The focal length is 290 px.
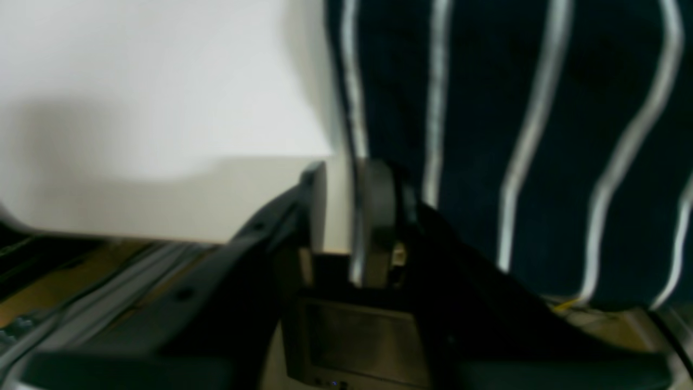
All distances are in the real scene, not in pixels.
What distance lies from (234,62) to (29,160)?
157 millimetres

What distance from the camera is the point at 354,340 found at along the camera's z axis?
0.54 m

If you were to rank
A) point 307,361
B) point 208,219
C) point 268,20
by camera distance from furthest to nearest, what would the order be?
point 307,361
point 208,219
point 268,20

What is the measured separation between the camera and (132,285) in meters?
0.47

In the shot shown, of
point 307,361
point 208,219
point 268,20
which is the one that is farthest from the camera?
point 307,361

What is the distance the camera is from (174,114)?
0.13 meters

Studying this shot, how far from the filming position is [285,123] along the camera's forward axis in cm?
12.1

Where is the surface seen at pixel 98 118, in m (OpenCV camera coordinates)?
(-0.127, -0.040, 0.146)

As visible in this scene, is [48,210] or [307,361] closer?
[48,210]

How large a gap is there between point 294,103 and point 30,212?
0.20 m

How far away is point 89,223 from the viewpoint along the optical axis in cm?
17.7

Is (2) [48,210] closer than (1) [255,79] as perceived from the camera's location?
No

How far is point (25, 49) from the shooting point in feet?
0.47

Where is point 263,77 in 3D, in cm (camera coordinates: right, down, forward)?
(-3.5, -4.8, 11.6)

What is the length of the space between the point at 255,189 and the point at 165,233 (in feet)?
0.22

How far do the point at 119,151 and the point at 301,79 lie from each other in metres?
0.11

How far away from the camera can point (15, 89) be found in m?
0.15

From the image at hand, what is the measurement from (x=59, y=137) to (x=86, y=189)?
30mm

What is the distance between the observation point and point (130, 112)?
13.9cm

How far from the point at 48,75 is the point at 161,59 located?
2.87 inches

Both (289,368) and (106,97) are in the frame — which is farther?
(289,368)

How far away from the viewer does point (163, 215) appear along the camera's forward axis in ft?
0.52

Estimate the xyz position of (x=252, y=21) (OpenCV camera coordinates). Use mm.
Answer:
(-37, -66, 109)
